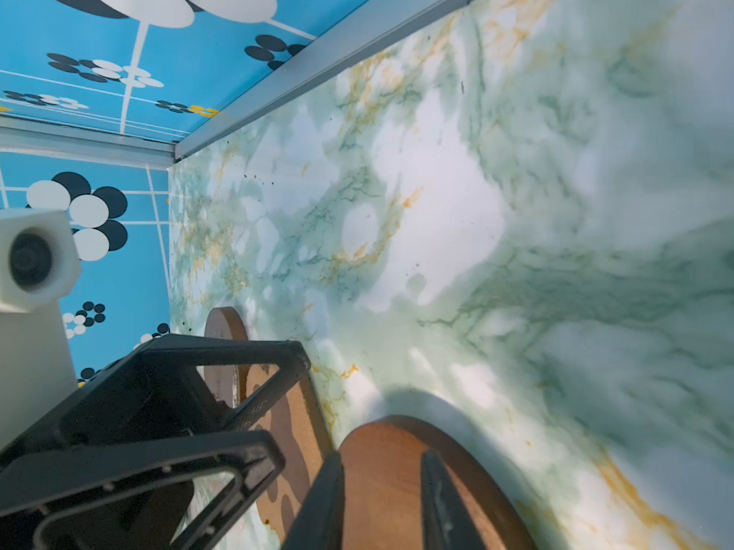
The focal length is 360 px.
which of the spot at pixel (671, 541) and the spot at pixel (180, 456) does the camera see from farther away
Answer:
The spot at pixel (180, 456)
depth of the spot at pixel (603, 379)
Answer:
9 centimetres
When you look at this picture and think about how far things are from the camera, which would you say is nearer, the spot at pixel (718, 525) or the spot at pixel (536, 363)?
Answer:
The spot at pixel (718, 525)
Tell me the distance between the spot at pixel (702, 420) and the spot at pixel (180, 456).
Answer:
14 centimetres
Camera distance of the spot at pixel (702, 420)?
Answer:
8 centimetres
